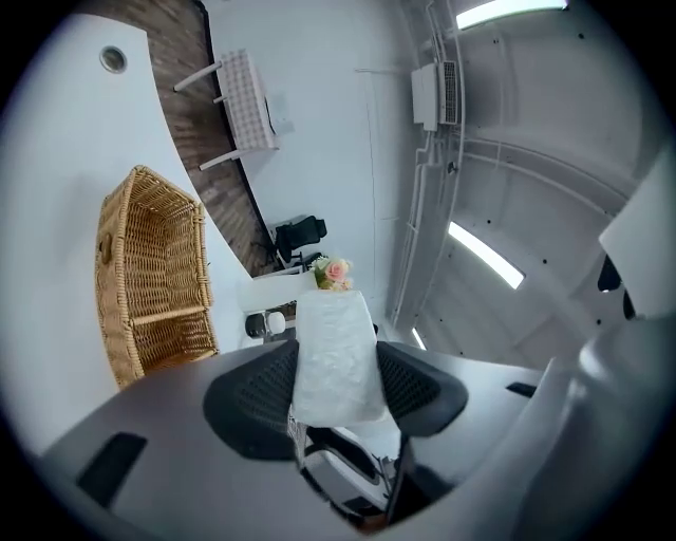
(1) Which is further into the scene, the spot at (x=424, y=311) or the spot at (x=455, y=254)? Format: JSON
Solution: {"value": "spot at (x=424, y=311)"}
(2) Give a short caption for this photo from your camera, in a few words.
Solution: Gripper holding white pack near wicker basket
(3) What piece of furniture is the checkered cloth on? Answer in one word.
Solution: Table
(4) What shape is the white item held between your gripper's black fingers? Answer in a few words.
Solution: Roughly rectangular, like a soft block
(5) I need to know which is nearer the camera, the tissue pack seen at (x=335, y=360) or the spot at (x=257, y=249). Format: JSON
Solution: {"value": "tissue pack seen at (x=335, y=360)"}
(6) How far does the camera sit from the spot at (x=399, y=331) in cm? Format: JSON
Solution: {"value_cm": 470}
